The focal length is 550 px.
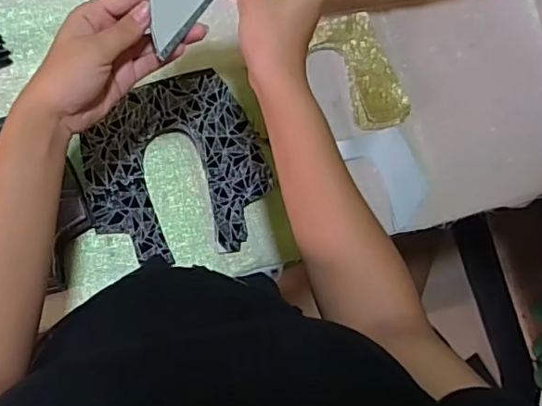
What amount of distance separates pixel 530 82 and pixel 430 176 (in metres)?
0.175

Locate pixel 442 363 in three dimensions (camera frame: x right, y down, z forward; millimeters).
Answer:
(107, 104, 365)

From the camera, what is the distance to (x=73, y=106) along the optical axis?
0.383m

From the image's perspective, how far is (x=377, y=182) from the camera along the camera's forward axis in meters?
0.667

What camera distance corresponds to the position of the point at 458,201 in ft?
2.247

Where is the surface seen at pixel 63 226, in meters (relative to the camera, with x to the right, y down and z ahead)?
(-0.214, 0.025, 0.546)

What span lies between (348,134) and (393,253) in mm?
271

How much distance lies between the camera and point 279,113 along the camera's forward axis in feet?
1.374

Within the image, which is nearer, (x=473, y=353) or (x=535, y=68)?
(x=535, y=68)

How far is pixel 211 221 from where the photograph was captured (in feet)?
1.995

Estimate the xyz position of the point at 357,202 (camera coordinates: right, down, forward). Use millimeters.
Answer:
(63, 1, 427)

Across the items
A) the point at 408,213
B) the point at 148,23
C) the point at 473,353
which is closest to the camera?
the point at 148,23

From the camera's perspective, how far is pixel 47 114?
374 mm

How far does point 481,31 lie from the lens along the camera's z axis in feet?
2.358

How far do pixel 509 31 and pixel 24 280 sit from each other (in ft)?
2.084

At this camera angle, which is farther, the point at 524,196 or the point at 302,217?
the point at 524,196

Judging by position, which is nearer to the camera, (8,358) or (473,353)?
(8,358)

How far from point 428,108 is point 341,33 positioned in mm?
137

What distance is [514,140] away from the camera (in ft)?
2.339

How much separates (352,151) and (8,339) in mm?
443

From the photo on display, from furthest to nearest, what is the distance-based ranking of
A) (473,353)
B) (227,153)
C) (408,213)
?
(473,353) > (408,213) > (227,153)

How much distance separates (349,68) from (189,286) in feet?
1.089

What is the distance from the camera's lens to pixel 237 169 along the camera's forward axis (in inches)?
23.78
